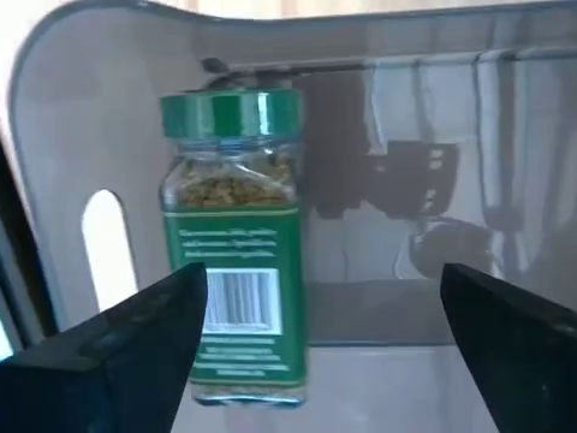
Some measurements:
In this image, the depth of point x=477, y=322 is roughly 9.4 cm.
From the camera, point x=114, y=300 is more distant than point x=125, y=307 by 10.5 cm.
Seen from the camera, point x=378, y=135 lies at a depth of 15.2 cm.
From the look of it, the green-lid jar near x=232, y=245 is 11.9 cm from the camera.
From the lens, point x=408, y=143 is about 15.3 cm away.
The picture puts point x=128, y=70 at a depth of 15.1 cm.
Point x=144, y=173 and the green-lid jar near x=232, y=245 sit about 6.6 cm from each other.
